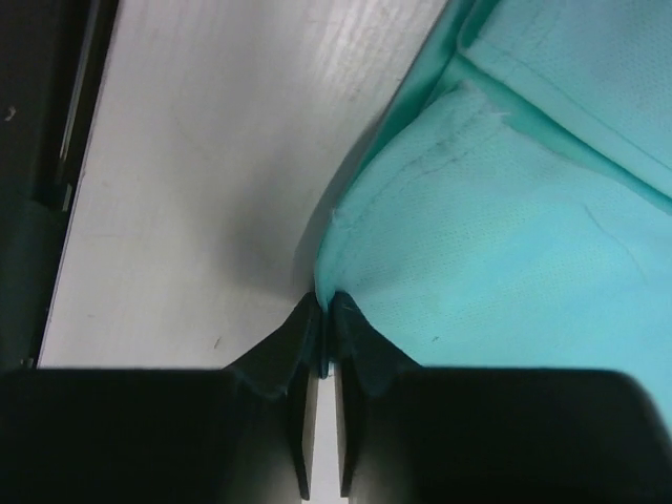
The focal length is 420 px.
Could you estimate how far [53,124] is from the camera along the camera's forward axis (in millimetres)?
106

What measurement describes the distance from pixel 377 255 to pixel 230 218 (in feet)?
0.158

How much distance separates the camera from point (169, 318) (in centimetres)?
14.3

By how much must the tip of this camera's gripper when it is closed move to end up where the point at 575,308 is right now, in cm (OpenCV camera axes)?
(9.5, 0.3, 0.6)

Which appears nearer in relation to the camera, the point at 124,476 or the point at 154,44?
the point at 124,476

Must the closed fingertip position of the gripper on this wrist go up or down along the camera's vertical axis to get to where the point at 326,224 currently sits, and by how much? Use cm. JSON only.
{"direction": "up", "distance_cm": 2.7}

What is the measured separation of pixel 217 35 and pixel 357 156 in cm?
4.8

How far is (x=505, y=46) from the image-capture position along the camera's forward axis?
0.105 metres

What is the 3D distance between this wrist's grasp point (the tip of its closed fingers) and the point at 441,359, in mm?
55

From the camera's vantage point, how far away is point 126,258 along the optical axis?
12.9 cm

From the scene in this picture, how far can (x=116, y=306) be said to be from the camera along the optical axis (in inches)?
5.42

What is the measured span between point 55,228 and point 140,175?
31mm

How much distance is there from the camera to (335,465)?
0.204 metres

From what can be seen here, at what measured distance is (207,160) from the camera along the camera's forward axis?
11.6cm

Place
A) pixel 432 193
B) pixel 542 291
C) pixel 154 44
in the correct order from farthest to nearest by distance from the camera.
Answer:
pixel 542 291 > pixel 432 193 > pixel 154 44

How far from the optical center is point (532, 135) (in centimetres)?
12.0

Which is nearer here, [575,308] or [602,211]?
[602,211]

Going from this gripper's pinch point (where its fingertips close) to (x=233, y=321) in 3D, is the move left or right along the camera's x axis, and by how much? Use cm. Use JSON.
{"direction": "left", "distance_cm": 3.3}

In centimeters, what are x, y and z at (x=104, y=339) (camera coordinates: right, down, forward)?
(-8.1, 3.1, 14.4)

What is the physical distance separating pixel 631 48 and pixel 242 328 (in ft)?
0.473

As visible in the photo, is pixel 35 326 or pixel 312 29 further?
pixel 35 326

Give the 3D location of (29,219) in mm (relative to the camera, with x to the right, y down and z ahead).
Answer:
(-88, -9, 118)

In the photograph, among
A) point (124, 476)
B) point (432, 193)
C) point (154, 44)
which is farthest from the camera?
point (432, 193)

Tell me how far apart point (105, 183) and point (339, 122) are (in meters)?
0.068

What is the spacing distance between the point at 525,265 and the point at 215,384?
133 millimetres

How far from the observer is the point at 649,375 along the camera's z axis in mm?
183

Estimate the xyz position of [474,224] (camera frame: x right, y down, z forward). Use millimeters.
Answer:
(44, -8, 129)
